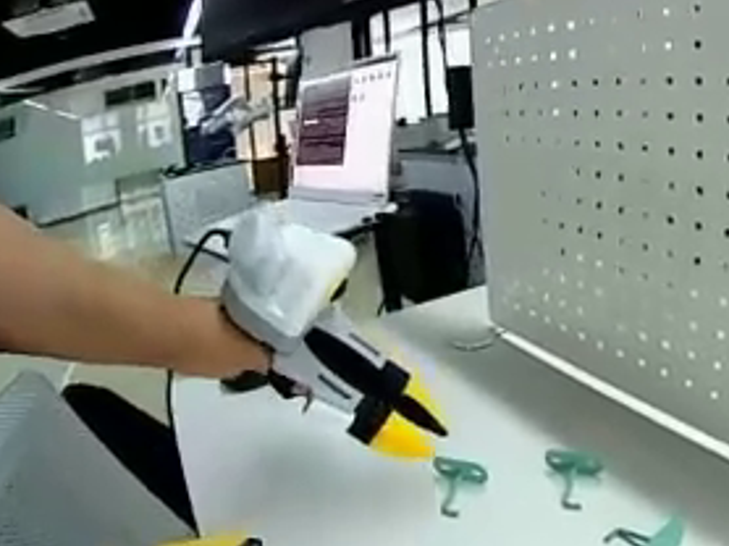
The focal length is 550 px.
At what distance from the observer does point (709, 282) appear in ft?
1.099

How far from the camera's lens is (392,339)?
0.674 meters

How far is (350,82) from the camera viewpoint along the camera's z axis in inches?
36.58

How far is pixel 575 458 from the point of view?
372 millimetres

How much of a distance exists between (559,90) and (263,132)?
4.763 m

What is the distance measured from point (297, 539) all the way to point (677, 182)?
0.377 metres

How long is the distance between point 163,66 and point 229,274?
6028 millimetres

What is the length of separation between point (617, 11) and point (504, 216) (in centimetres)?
25.8

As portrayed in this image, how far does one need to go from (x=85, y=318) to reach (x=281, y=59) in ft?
15.070

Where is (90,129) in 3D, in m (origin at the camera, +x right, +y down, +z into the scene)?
(-3.030, -1.467, 5.295)

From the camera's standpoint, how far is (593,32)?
0.385m

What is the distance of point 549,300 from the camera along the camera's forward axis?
20.65 inches

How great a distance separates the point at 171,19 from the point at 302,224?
5281 millimetres

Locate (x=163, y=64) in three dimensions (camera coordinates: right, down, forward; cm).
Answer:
(-232.2, -220.0, 551.3)

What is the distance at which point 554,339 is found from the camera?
53.2cm

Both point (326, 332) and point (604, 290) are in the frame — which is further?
point (604, 290)

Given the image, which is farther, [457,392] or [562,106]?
[457,392]

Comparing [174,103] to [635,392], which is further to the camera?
[174,103]

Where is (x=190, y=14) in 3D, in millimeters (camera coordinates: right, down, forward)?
(-1947, -2559, 5077)

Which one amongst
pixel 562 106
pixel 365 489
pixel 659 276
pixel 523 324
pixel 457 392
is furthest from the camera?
pixel 523 324

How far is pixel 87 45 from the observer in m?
5.178

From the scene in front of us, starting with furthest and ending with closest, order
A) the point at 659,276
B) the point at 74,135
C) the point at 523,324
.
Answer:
the point at 74,135 > the point at 523,324 > the point at 659,276

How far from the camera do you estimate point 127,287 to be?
368mm
